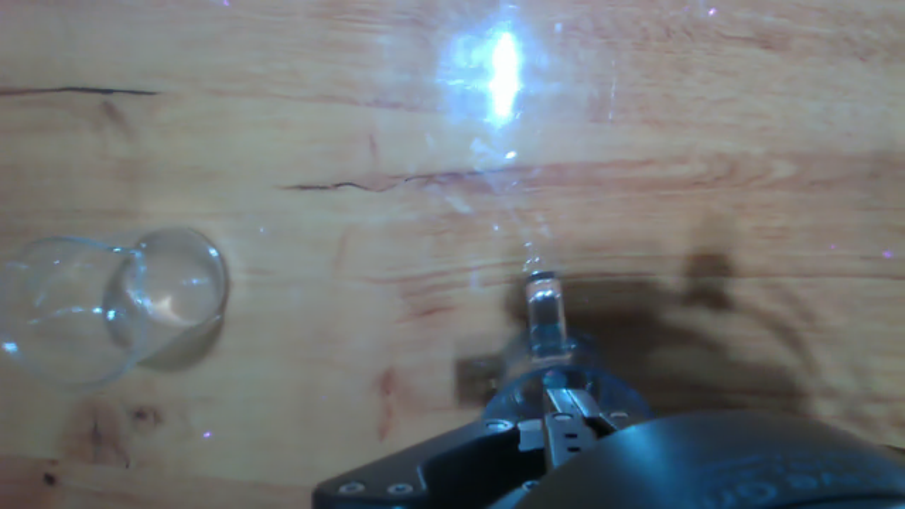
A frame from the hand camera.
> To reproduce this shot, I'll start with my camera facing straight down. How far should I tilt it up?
9°
